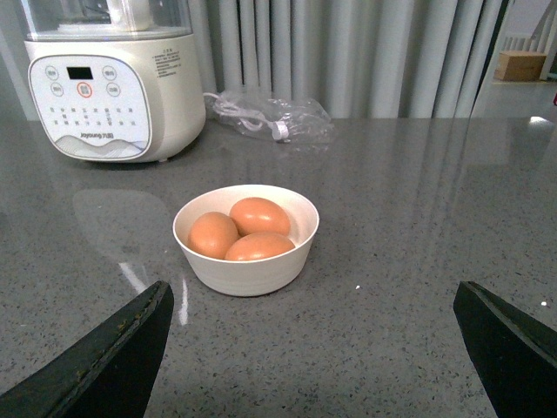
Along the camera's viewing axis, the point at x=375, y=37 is 66 centimeters out.
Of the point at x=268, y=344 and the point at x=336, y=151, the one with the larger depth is the point at x=336, y=151.
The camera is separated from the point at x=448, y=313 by 25 centimeters.
